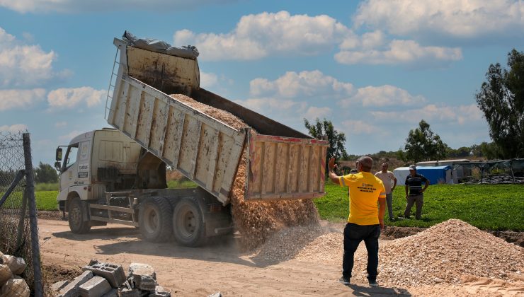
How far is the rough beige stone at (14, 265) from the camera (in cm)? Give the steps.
Endpoints: (0, 261), (25, 267)
Physical span ~ 30.7 cm
Span in pixels = sqrt((25 - 0)**2 + (267 - 261)**2) = 26 px
Focal length ~ 550 px
Distance from the camera = focal length * physical span / span in pixels = 550 * 30.7 / 26 = 649.4 cm
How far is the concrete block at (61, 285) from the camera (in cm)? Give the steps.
Endpoints: (50, 288), (69, 280)
Physical span ~ 26.5 cm
Span in pixels = sqrt((69 - 50)**2 + (288 - 280)**2) = 21 px
Distance from the camera = focal length * physical span / span in pixels = 550 * 26.5 / 21 = 694.0 cm
